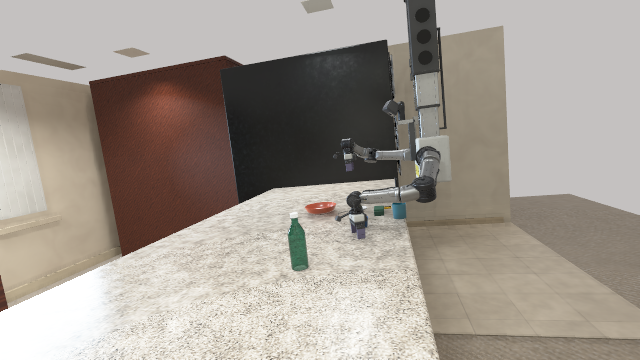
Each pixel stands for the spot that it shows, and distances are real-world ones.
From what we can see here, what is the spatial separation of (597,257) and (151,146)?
5512 mm

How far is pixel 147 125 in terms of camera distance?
14.234ft

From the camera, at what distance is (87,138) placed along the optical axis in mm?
4633

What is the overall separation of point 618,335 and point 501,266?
1.120m

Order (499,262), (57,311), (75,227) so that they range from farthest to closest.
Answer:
(75,227)
(499,262)
(57,311)

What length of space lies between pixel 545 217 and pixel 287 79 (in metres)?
4.165

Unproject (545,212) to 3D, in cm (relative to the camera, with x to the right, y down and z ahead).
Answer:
(348.3, 50.2, 468.3)

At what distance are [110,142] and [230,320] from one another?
472.9 cm

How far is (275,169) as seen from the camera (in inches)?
145.79

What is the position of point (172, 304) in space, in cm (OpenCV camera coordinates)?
(-48.8, 41.2, 100.3)

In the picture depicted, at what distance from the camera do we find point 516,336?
202.0 centimetres

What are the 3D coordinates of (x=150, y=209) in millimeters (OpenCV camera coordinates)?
(-2527, 440, 4521)

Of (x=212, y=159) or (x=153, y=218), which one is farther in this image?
(x=153, y=218)

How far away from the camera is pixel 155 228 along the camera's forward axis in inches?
179.05

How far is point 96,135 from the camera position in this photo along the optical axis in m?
4.781

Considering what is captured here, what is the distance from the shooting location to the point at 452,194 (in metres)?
4.480

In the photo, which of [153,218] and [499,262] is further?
[153,218]

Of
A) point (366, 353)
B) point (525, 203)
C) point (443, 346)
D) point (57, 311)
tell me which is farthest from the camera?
point (525, 203)

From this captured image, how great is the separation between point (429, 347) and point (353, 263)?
0.521m

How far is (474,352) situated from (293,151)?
2.576 metres

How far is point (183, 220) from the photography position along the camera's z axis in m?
4.426

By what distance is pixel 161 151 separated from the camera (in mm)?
4348
